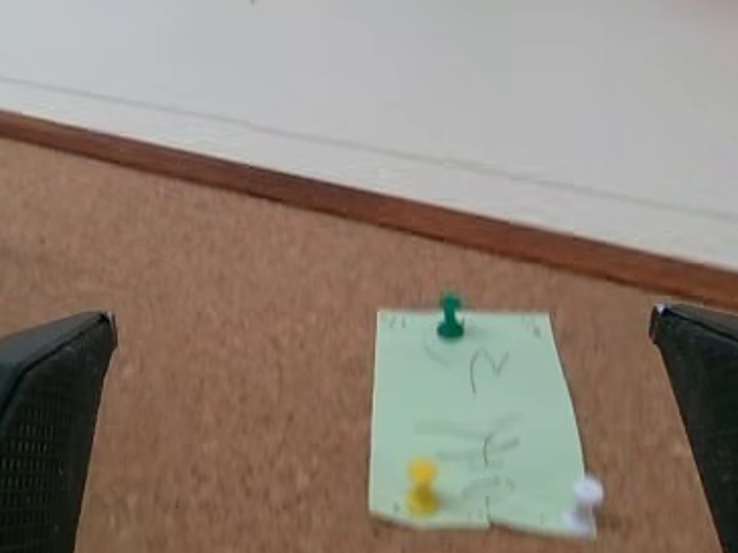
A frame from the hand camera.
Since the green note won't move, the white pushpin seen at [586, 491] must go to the left in the image to meet it.
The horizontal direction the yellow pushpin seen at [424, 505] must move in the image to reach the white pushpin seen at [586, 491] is right.
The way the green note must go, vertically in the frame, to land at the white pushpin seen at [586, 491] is down.
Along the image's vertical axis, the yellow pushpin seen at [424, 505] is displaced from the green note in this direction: down.
